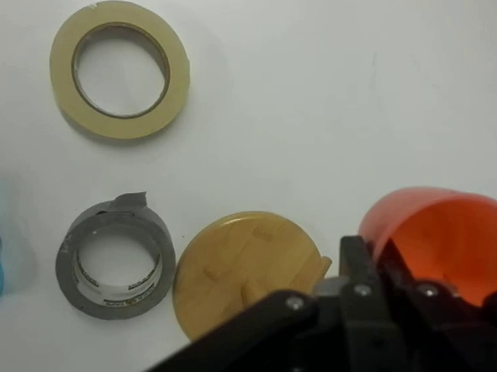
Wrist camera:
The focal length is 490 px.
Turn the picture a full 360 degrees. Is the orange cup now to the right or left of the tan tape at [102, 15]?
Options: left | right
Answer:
right
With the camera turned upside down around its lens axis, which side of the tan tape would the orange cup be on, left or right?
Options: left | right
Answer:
left
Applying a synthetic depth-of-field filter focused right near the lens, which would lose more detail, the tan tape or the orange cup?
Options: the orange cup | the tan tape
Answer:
the tan tape
